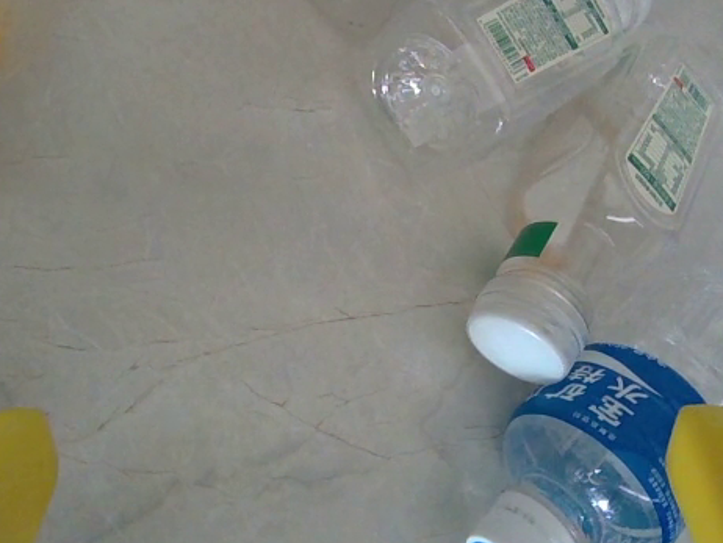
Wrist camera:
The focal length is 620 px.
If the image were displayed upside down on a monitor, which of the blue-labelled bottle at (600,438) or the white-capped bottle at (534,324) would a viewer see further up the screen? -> the blue-labelled bottle
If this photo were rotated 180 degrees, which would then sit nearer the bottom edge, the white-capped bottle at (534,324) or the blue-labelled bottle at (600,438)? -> the white-capped bottle
